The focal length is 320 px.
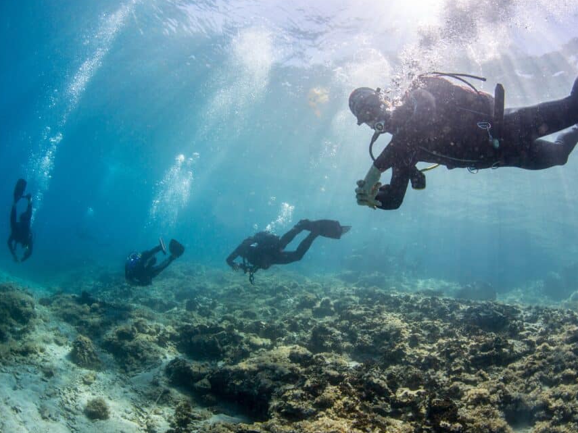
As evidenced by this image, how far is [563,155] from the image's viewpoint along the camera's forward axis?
4154mm

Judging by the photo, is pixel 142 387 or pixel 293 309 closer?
pixel 142 387

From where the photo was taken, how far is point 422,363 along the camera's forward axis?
189 inches

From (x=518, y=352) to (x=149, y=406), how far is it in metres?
5.86

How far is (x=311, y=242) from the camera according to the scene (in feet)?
32.8

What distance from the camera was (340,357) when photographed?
18.4 feet

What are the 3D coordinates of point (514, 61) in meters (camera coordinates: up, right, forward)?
(8.16, 11.91, 16.18)

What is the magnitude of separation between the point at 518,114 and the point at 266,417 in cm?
494

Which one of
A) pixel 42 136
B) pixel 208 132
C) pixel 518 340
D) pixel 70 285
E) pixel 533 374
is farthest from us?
pixel 42 136

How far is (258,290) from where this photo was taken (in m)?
16.1

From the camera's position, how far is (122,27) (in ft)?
72.4

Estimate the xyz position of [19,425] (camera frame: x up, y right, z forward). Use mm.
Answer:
(-2749, -3505, 4464)

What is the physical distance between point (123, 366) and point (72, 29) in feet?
86.4

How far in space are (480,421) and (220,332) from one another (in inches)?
224

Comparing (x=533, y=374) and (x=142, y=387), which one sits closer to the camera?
(x=533, y=374)

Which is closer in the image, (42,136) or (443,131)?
(443,131)

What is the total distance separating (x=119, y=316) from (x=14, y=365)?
4.05m

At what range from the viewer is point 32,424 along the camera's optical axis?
454cm

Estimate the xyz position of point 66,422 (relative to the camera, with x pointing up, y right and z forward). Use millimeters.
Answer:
(-2908, -3112, 4756)

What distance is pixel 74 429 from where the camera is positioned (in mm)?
4651

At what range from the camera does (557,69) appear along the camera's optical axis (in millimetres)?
16031

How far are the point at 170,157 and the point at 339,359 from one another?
50870mm

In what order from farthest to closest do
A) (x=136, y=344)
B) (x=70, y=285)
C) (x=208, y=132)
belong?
(x=208, y=132) > (x=70, y=285) > (x=136, y=344)
